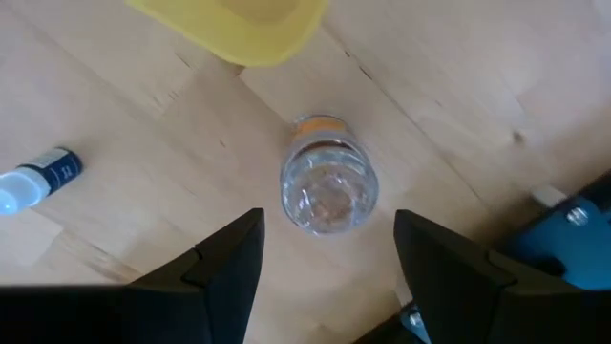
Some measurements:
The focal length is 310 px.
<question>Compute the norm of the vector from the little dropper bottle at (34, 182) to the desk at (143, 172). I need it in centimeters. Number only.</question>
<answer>4.6</answer>
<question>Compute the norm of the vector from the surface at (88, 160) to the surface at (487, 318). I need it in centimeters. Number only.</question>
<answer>19.1</answer>
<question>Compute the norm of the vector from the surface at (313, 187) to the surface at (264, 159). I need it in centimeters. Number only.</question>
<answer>6.2</answer>
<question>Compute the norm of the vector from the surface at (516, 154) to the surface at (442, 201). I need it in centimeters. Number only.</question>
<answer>4.8</answer>
